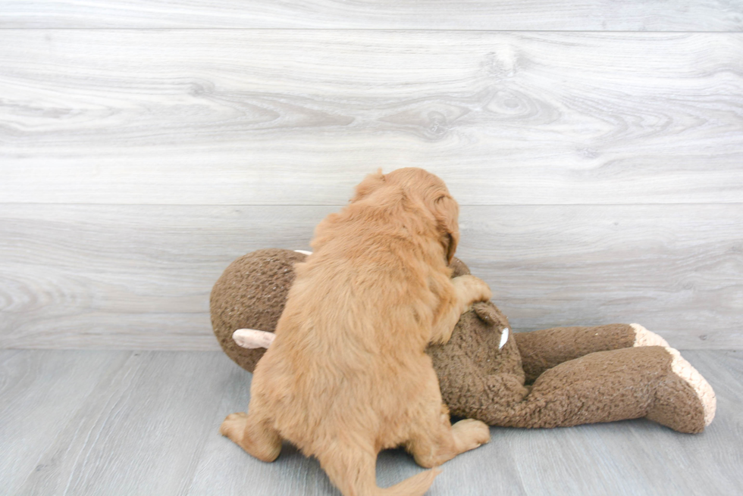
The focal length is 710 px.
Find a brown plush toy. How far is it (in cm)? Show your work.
Pixel: (499, 359)
Opposite edges: (211, 298), (715, 404)
Size in the image = √((715 - 211)² + (404 - 298)²) = 515 px
Actual size ≈ 52.0 cm
Depth = focal length · actual size / size in the image = 710 · 52.0 / 515 = 71.7 cm
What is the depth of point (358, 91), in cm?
79.2
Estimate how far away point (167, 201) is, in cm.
82.5
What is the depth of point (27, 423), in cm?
73.7
